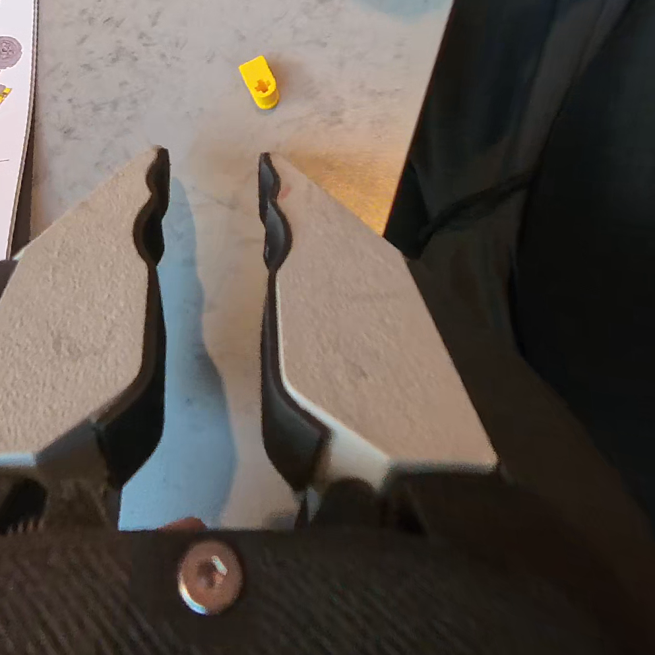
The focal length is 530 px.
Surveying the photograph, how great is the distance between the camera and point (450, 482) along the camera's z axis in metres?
0.072

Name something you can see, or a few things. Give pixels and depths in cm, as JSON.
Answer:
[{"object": "yellow connector", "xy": [260, 82], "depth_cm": 14.6}]

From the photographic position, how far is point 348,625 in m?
0.055

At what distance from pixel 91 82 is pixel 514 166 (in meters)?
0.190

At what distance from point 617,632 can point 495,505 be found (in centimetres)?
1.3

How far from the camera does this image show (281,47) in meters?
0.153

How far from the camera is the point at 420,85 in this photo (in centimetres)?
15.1

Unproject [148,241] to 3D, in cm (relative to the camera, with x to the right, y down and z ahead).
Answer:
(-3.5, -1.7, 9.8)

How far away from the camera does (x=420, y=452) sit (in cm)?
7.3

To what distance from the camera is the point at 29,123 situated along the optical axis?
0.495 ft

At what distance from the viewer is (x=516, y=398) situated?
8.1 centimetres

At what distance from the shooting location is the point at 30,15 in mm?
155

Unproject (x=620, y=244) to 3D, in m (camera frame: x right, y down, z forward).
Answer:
(0.093, -0.032, 0.197)
